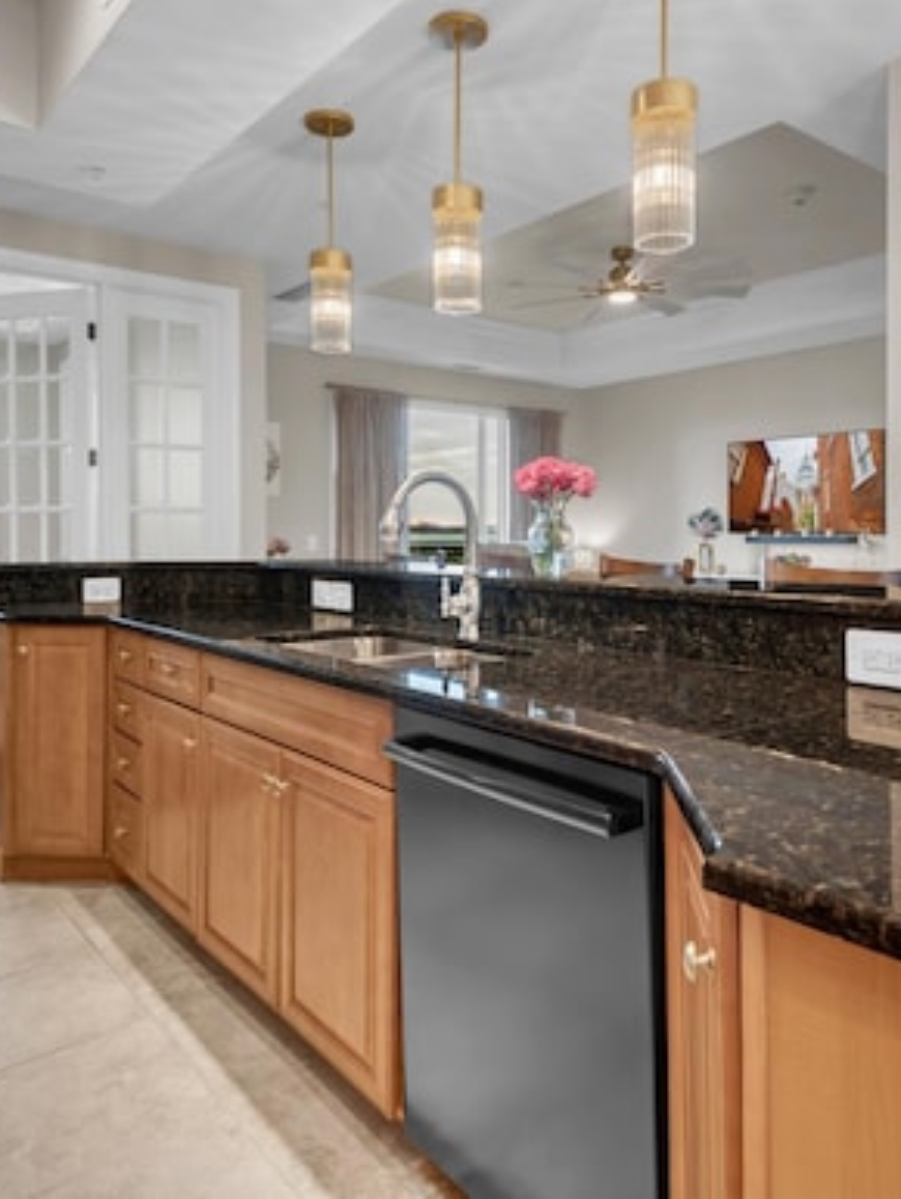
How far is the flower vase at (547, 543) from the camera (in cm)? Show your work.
Endpoints: (550, 508), (551, 577)
Actual span ≈ 19.1 cm
Apparent span = √((551 − 550)² + (577 − 508)²) = 69 px
Focal length ≈ 910 px
Distance = focal length × actual span ÷ apparent span = 910 × 19.1 ÷ 69 = 251.9 cm
